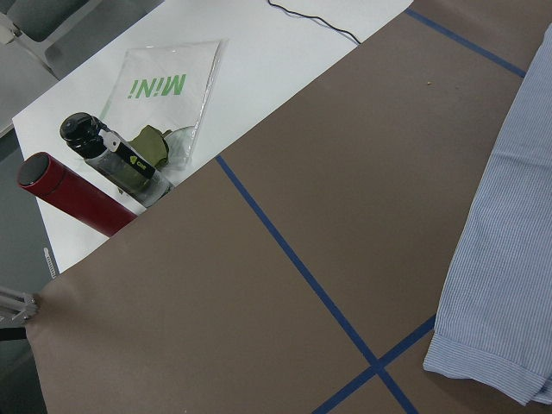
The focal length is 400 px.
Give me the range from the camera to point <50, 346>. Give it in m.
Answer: Roughly 0.597 m from the viewpoint.
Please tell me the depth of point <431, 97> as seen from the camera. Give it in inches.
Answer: Around 22.7 in.
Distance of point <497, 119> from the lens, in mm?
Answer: 529 mm.
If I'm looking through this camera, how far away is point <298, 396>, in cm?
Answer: About 45.6 cm from the camera.
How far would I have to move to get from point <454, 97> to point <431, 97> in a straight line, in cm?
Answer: About 3.0 cm, straight-line.
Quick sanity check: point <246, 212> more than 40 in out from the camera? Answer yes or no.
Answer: no
